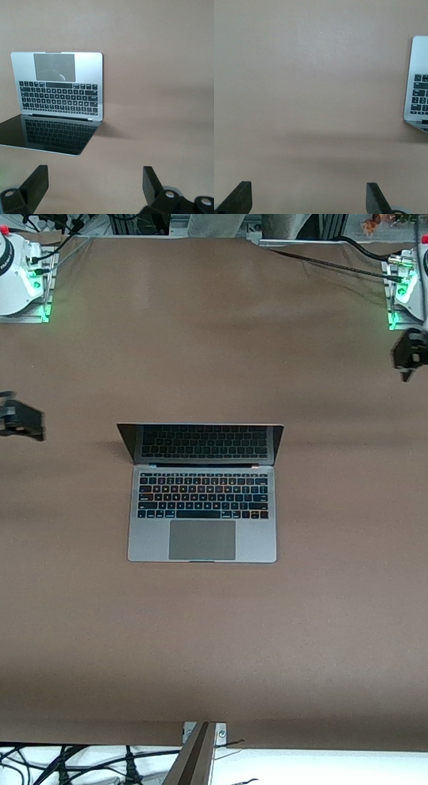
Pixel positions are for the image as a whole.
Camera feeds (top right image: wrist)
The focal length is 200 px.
the spot at pixel (228, 9) distance from lens - 50 cm
the rest being plain worktop at (284, 79) range from camera - 51 cm
depth of the spot at pixel (353, 1) - 48 cm
the spot at pixel (263, 29) depth - 50 cm
estimated depth of the spot at pixel (291, 107) - 52 cm
distance from camera to the spot at pixel (332, 55) - 50 cm
